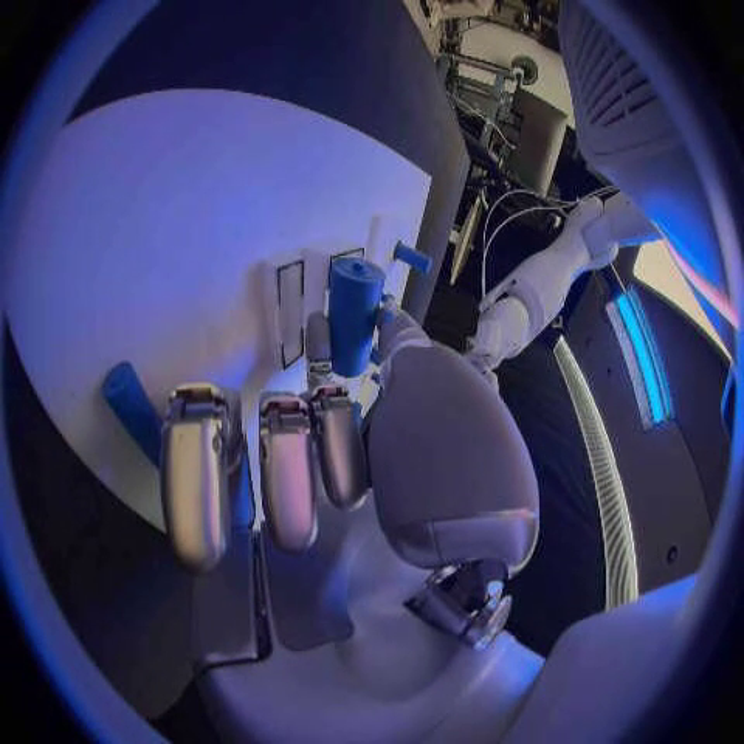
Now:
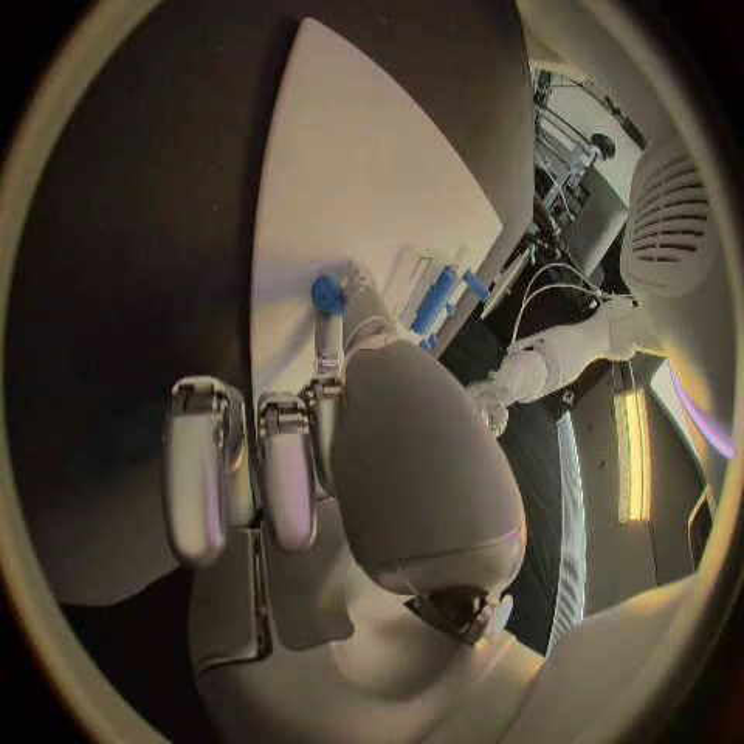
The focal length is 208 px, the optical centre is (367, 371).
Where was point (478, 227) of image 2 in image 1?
[389, 189]
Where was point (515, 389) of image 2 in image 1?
[498, 348]
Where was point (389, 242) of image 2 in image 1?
[223, 283]
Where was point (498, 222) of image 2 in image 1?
[421, 175]
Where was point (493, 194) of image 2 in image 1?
[396, 141]
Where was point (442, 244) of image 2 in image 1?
[333, 233]
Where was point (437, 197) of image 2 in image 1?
[281, 179]
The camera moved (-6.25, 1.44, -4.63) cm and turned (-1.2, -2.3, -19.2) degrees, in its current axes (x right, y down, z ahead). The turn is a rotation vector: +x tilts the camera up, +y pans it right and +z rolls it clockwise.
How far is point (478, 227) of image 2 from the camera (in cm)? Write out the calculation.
In image 1: (389, 189)
Lens distortion: too large to triangulate
Estimated depth ≈ 21.3 cm
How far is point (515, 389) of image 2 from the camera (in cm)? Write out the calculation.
In image 1: (498, 348)
Lens distortion: too large to triangulate
Estimated depth ≈ 36.9 cm
